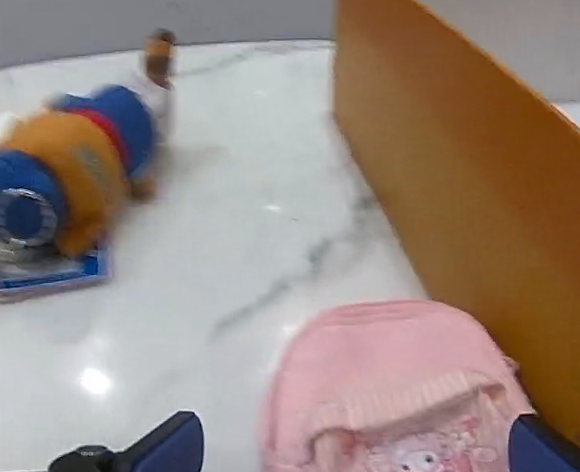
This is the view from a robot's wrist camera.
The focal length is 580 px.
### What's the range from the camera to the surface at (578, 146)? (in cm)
14.2cm or so.

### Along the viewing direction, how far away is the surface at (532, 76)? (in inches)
Maybe 15.7in.

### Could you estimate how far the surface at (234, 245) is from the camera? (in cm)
Somewhere near 28.4cm.

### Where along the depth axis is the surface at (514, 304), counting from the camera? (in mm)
I'd estimate 186mm.

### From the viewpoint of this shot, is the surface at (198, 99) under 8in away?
No

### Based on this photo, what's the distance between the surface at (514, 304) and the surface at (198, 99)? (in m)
Looks like 0.292m.

